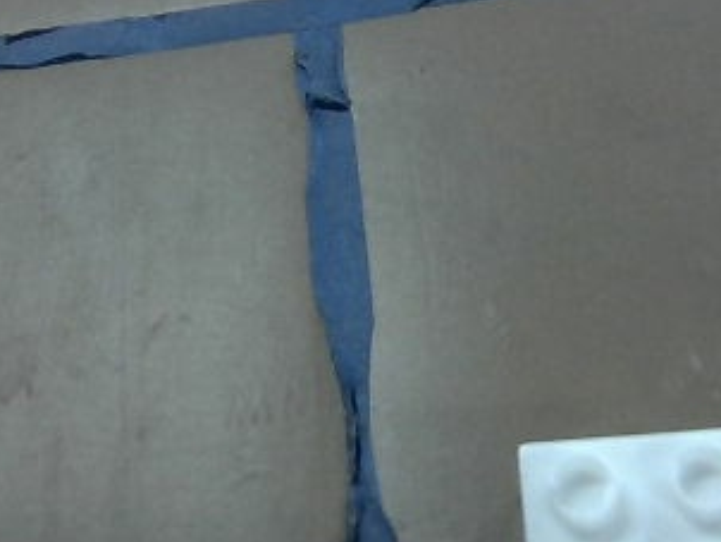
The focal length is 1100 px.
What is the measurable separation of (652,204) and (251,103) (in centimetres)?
7.9

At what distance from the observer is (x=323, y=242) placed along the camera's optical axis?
19.5 centimetres

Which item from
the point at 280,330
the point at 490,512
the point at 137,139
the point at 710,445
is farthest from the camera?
the point at 137,139

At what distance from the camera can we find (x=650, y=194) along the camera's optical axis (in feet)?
0.617

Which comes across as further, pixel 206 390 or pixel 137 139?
pixel 137 139

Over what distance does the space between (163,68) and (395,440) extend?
9.3cm

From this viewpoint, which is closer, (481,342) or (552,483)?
(552,483)

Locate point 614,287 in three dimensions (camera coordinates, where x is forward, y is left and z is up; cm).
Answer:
(18.0, -4.2, -0.3)

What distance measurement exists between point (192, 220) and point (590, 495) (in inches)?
3.61

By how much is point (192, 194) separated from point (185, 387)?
3.8cm

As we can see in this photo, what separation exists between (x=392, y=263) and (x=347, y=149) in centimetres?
2.7

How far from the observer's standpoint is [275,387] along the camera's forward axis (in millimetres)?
182

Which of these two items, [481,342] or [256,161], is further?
[256,161]

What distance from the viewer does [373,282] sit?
18.9 cm

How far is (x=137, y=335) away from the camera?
0.191 metres

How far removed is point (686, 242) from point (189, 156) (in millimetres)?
92

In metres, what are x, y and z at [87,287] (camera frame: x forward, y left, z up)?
(0.198, 0.047, -0.003)

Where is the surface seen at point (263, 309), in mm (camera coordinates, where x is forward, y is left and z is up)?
(190, 16, -6)

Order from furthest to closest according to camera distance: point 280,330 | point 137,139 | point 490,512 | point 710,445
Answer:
1. point 137,139
2. point 280,330
3. point 490,512
4. point 710,445

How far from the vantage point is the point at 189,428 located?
181 millimetres

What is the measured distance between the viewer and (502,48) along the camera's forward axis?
21.0 cm

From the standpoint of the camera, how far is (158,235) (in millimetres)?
201

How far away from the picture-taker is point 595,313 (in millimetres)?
179
